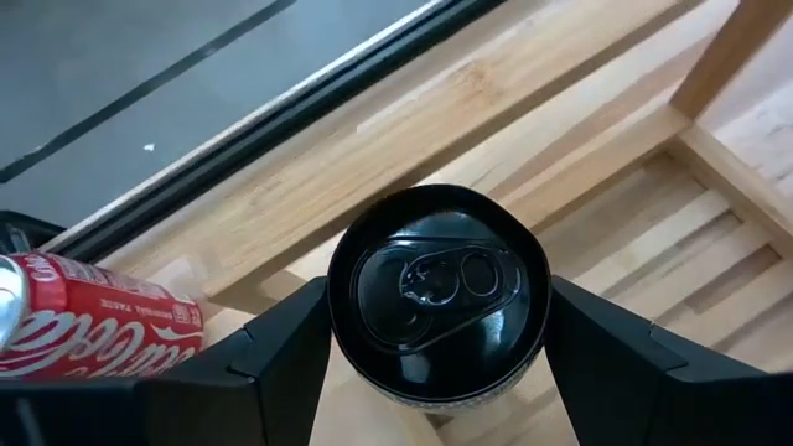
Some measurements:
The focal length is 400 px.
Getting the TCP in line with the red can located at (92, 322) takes 153 mm to the left and 50 mm down.
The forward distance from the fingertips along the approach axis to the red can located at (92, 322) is 62 mm.
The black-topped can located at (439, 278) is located 13 mm from the end effector's fingertips.
